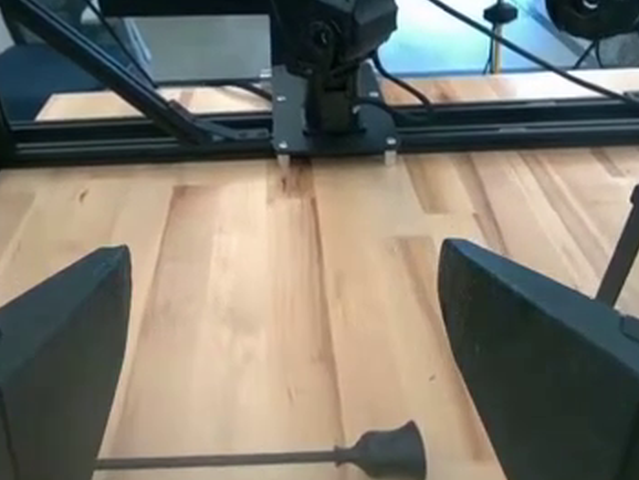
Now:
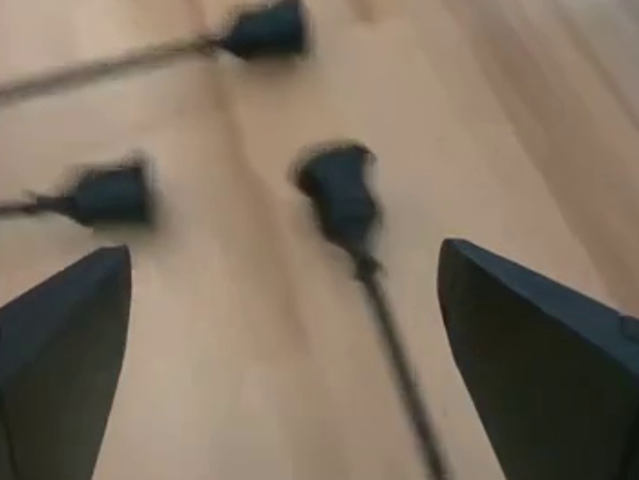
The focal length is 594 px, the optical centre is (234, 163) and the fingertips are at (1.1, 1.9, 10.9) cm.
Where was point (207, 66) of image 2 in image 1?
[338, 470]
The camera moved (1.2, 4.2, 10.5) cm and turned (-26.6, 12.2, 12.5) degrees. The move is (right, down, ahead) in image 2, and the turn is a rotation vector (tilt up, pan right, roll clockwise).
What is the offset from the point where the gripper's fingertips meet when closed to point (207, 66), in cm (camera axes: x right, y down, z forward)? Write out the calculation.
Same point in image 1: (338, 470)
Lens distortion: small
With the camera's turn undone = (338, 470) rotated by (26.6, -12.2, -12.5) degrees = (233, 157)
Shift in y = 157 - 66 = 91 px
Pixels from centre = 157 - 163 = -6 px
Depth = (focal length * move down - pixels from centre * move ahead) / shift = (594 * 4.2 - (-6) * 10.5) / 91 = (2494.8 - (-63)) / 91 = 2557.8 / 91 = 28.1 cm
Right of the camera = (x - centre x) * depth / focal length = (207 - 234) * 28.1 / 594 = -1.3 cm
Down from the camera = (y - centre y) * depth / focal length = (66 - 163) * 28.1 / 594 = -4.6 cm
From the fingertips = (right, down, depth) - fingertips = (-1.3, -4.6, 28.1) - (1.1, 1.9, 10.9) = (-2.4, -6.5, 17.2) cm
If I closed now, would that point be between the fingertips? no
